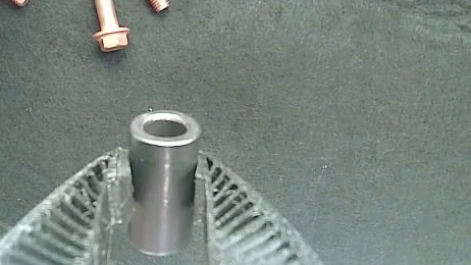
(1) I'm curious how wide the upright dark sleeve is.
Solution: around 18 mm
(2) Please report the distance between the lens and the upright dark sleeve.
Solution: around 128 mm
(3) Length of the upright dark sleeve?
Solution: around 43 mm
